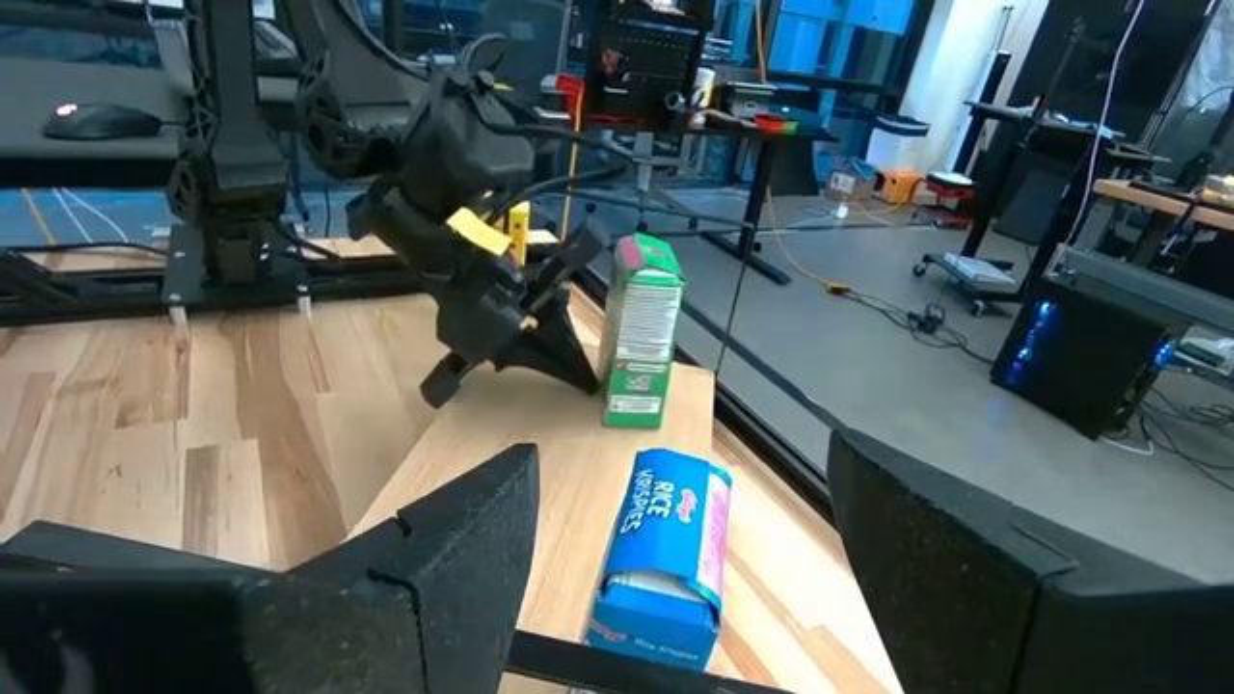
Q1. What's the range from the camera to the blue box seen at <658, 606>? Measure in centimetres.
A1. From the viewpoint of this photo, the blue box seen at <658, 606> is 17.4 centimetres away.

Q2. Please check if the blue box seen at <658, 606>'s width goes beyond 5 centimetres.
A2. no

